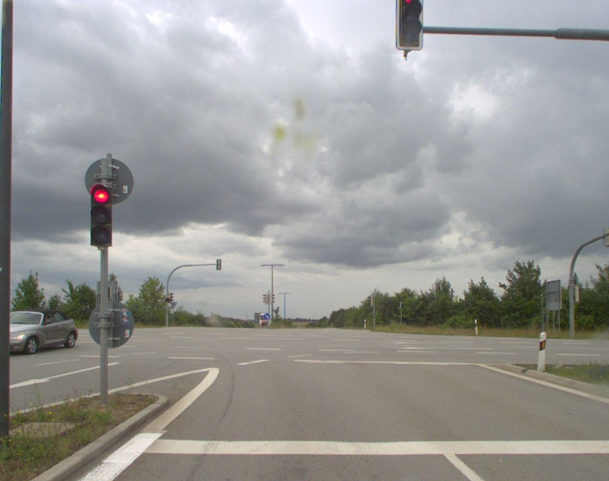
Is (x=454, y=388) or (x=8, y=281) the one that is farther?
(x=454, y=388)

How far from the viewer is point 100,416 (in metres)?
5.54

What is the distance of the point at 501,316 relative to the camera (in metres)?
42.2

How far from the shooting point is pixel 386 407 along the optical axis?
7010mm

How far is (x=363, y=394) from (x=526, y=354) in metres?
11.1

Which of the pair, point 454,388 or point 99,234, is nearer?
point 99,234

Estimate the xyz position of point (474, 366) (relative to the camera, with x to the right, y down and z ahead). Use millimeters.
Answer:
(4768, 3506, 12623)

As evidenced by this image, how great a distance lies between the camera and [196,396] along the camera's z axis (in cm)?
791

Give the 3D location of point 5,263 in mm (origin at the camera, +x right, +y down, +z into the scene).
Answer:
(-3224, 245, 4815)

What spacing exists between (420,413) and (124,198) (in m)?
5.75

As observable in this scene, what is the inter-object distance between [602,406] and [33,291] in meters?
46.8

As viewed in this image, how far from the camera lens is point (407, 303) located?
1868 inches

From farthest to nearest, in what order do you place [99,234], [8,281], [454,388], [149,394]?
[454,388] > [149,394] > [99,234] > [8,281]

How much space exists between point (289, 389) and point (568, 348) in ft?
52.0

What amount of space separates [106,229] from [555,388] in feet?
28.5

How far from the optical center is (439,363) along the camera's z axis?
13388 millimetres

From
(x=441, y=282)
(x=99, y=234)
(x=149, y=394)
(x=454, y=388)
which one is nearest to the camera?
(x=99, y=234)

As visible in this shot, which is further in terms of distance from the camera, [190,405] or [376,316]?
[376,316]

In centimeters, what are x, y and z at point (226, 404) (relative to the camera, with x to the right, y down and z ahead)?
(-129, 267, 720)

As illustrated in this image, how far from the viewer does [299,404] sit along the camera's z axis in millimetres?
7199

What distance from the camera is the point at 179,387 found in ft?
28.1

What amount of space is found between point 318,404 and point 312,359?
6870 millimetres

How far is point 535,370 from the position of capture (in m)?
11.0
